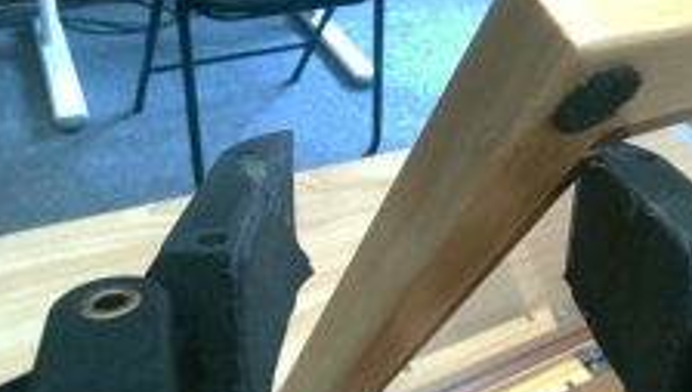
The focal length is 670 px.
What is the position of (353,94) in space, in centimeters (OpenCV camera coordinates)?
(2.1, -26.2, 171.1)

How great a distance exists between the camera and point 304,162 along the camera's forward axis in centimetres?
147.8

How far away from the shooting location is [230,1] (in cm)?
113.4

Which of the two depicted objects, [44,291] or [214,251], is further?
[44,291]

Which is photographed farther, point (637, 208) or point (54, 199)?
point (54, 199)

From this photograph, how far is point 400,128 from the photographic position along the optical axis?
5.305 ft

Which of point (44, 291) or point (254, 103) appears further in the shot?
point (254, 103)

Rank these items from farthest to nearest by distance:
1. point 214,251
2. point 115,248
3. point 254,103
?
point 254,103 → point 115,248 → point 214,251

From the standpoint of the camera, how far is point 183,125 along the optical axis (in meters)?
1.55

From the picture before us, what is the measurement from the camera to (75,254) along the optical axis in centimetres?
42.2

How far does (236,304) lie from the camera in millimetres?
79

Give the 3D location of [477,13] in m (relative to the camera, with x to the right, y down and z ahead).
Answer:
(0.438, -0.608, 2.195)

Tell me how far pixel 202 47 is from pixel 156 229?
4.615ft

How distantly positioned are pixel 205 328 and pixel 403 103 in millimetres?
1657

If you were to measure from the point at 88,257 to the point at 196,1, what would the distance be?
2.672 ft

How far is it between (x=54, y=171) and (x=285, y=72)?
2.069 ft

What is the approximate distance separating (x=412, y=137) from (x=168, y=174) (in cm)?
56.6

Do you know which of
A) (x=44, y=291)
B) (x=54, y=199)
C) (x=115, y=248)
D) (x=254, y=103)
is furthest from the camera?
(x=254, y=103)

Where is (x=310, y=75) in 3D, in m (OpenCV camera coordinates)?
(-0.092, -0.316, 1.754)

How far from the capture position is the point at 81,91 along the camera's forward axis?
159.8 cm

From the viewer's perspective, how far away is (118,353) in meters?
0.06

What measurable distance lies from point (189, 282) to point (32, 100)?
164.5 cm

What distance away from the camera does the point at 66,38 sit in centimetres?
177.4
